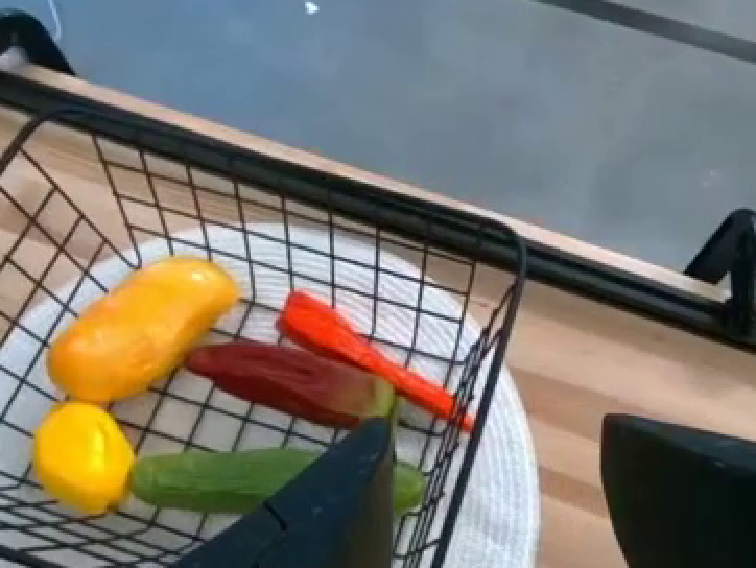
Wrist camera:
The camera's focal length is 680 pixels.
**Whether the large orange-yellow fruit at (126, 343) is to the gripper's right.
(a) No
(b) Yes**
(a)

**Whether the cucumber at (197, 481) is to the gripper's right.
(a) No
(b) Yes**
(a)

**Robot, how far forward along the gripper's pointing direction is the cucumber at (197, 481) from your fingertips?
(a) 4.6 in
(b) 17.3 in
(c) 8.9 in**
(c)

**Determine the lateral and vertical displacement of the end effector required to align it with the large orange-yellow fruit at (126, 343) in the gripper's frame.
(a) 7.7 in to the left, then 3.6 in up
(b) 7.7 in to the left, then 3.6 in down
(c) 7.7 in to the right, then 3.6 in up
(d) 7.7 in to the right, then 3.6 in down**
(b)

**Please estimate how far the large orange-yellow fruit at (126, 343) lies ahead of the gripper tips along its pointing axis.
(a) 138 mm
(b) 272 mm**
(b)

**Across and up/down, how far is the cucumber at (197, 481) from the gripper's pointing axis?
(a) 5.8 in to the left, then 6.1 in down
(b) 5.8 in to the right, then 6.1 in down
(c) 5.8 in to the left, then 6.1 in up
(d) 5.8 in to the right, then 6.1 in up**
(a)

